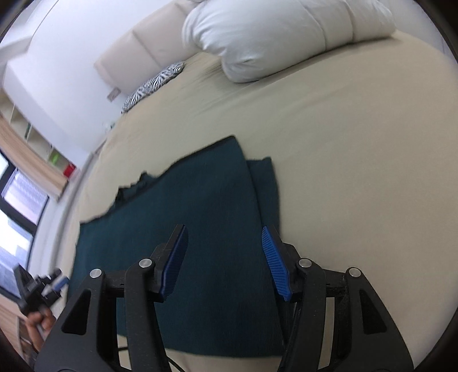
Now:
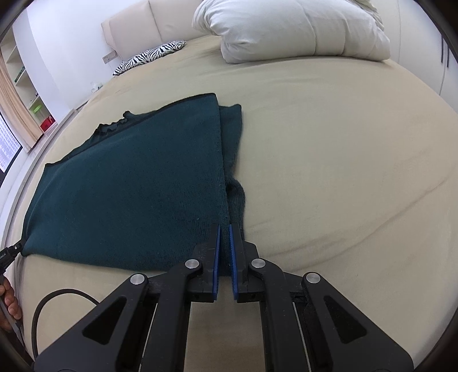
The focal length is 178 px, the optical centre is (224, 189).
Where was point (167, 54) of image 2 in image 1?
[170, 80]
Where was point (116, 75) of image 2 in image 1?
[124, 113]
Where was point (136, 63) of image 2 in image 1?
[141, 97]
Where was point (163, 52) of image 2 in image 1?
[165, 79]
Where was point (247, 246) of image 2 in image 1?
on the gripper
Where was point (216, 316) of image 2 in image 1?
out of view
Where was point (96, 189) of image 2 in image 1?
hidden
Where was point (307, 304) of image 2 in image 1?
on the gripper
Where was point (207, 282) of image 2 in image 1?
on the gripper
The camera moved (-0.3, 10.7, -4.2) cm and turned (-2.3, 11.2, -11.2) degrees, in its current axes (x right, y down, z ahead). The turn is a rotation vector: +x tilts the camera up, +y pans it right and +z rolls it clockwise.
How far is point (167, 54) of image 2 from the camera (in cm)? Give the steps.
Match in image 1: (170, 80)
Lens distortion: too large to triangulate
Depth ≈ 113.8 cm
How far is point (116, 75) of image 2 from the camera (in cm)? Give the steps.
Match in image 1: (124, 113)
Lens distortion: too large to triangulate
Depth ≈ 118.2 cm
